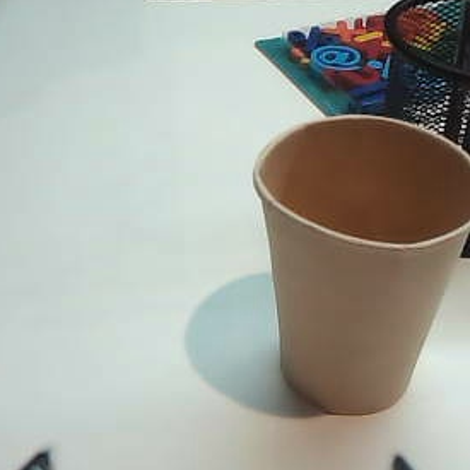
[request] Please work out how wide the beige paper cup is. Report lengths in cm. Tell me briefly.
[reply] Approximately 6.2 centimeters.
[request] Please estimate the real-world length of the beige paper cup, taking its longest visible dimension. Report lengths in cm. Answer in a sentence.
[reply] It measures roughly 10.6 centimeters.
